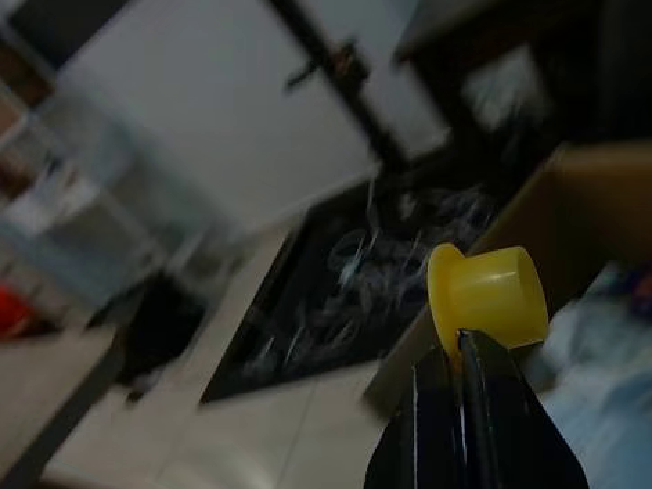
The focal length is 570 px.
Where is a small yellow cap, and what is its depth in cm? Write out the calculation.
Position in the image: (489, 294)
Opposite edges: (431, 312), (539, 277)
Size in pixels = √((539 - 431)² + (312 - 277)²) = 114 px
Real size ≈ 2.5 cm
Depth = focal length · real size / size in pixels = 570 · 2.5 / 114 = 12.5 cm
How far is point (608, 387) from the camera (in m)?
0.303
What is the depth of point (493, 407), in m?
0.080
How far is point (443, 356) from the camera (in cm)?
10.3
